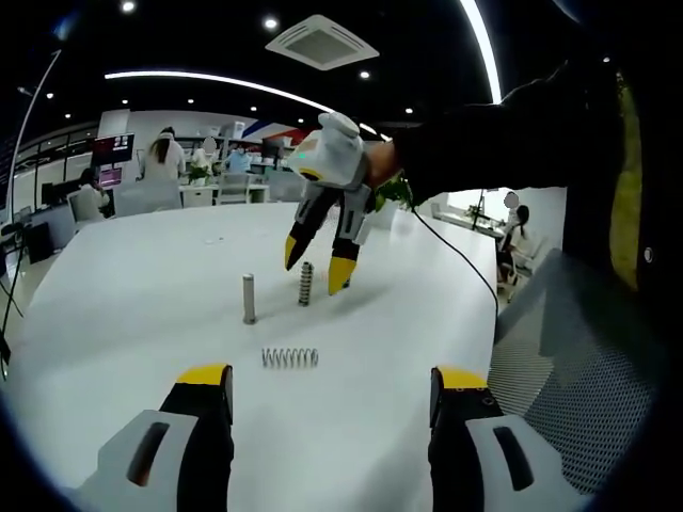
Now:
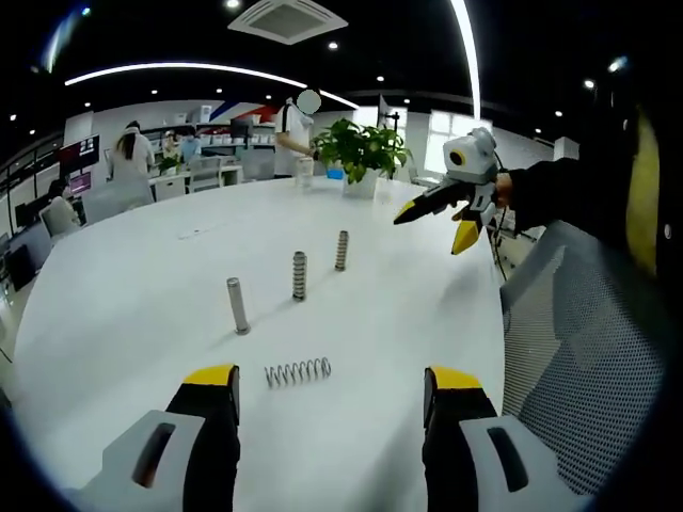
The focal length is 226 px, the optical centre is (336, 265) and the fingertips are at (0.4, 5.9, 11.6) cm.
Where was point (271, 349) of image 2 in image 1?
[272, 338]
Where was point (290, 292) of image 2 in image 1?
[297, 297]
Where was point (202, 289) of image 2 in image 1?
[217, 287]
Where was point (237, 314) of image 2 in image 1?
[248, 305]
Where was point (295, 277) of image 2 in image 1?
[301, 284]
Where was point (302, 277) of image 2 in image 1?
[308, 285]
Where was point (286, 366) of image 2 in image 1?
[281, 350]
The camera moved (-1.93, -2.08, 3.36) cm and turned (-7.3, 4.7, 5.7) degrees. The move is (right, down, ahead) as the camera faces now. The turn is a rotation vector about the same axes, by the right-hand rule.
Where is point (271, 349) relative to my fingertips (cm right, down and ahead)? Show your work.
Match in image 1: (272, 338)
Lens distortion: small
Without the rotation = (272, 338) rotated by (7.3, -4.7, -5.7) degrees = (260, 316)
Disparity in y = 316 − 349 = -33 px
Pixels from centre = 316 − 265 = 51 px
Depth = (focal length × move down − pixels from centre × move ahead) ÷ disparity = (226 × (-2.08) − 51 × 3.36) ÷ (-33) = (-470.08 − 171.36) ÷ (-33) = -641.44 ÷ (-33) = 19.4 cm
Right of the camera ≈ -6.0 cm
Down from the camera ≈ 7.8 cm
From the fingertips = (right, down, depth) − fingertips = (-6.0, 7.8, 19.4) − (0.4, 5.9, 11.6) = (-6.4, 1.9, 7.8) cm
Would closing now pinch that exact spot? no
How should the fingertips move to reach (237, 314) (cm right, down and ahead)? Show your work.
Match in image 1: (248, 305)
Lens distortion: small
Without the rotation = (248, 305) rotated by (7.3, -4.7, -5.7) degrees = (231, 286)
Disparity in y = 286 − 314 = -28 px
Pixels from centre = 286 − 265 = 21 px
Depth = (focal length × move down − pixels from centre × move ahead) ÷ disparity = (226 × (-2.08) − 21 × 3.36) ÷ (-28) = (-470.08 − 70.56) ÷ (-28) = -540.64 ÷ (-28) = 19.3 cm
Right of the camera ≈ -9.2 cm
Down from the camera ≈ 4.5 cm
From the fingertips = (right, down, depth) − fingertips = (-9.2, 4.5, 19.3) − (0.4, 5.9, 11.6) = (-9.6, -1.4, 7.7) cm
Would closing now pinch that exact spot? no
